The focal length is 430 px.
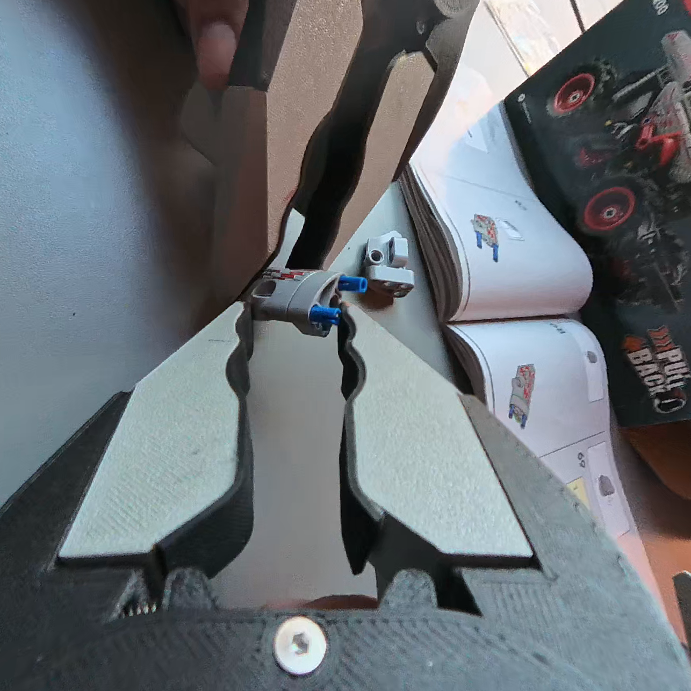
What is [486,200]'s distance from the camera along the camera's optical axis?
27.2 cm

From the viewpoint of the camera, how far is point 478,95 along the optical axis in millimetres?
330

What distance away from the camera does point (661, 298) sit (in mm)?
292

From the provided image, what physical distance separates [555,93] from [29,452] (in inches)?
14.94

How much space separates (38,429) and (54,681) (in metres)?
0.09

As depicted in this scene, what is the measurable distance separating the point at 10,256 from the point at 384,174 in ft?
0.42

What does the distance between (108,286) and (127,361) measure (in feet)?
0.09

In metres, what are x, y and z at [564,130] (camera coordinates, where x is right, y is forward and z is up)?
(0.150, 0.324, 0.150)

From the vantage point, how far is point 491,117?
1.083 ft

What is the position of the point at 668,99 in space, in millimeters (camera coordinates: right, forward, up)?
(187, 281, 145)

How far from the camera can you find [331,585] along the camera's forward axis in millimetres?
156

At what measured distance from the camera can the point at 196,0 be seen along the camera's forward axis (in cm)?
12.9

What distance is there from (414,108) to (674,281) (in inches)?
8.62

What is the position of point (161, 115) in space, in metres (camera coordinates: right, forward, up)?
(-0.075, 0.166, 0.092)

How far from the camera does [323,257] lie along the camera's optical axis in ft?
0.50

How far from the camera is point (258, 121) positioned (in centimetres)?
11.3

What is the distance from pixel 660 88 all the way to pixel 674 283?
11.6cm

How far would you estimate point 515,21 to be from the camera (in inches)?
16.37
